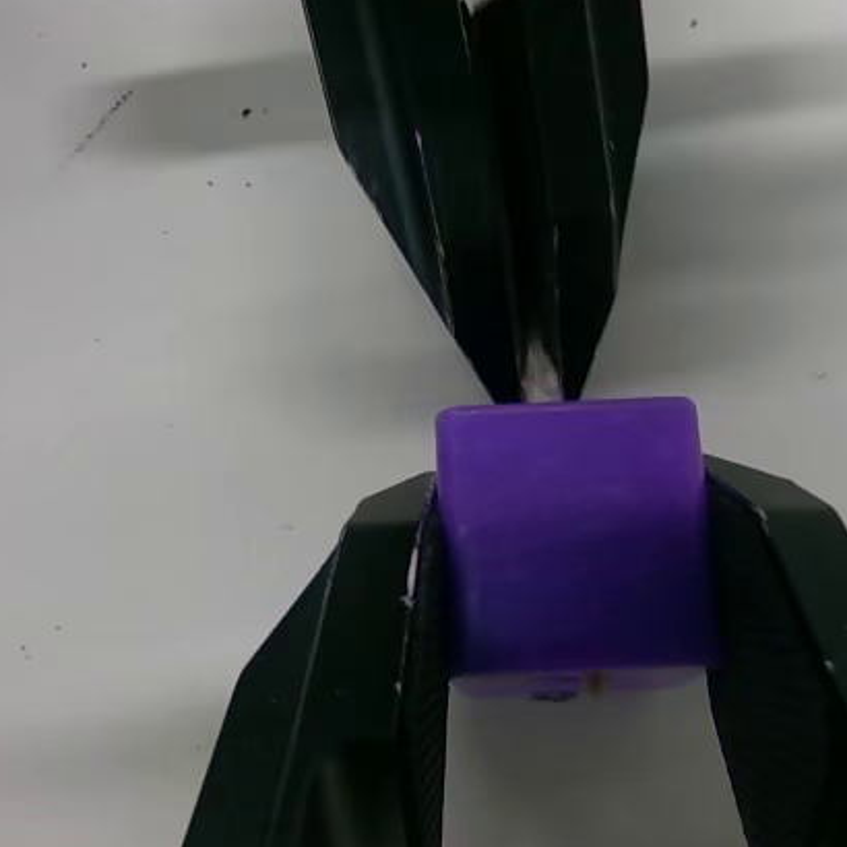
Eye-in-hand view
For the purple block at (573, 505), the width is 1.0 inches.
